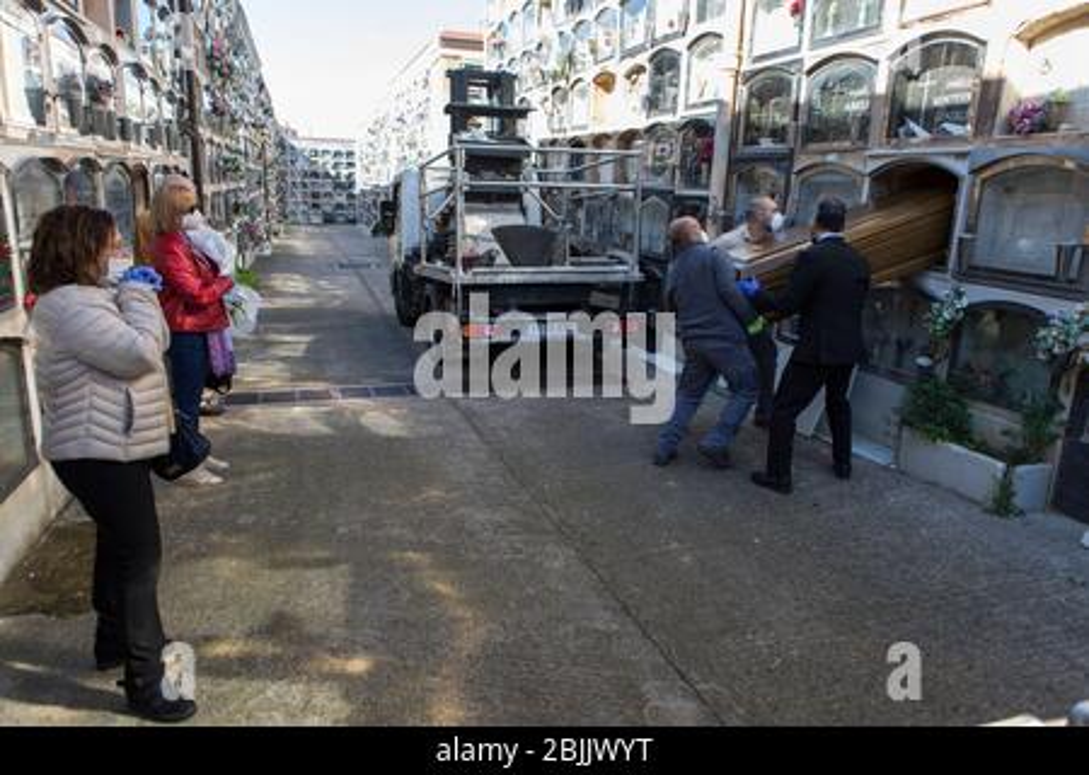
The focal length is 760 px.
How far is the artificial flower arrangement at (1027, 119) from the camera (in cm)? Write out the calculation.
Endpoints: (1006, 117), (1047, 116)
True size ≈ 22.8 cm
Apparent size = √((1047 - 1006)² + (117 - 116)²) = 41 px
Depth = focal length × true size / apparent size = 760 × 22.8 / 41 = 422.6 cm
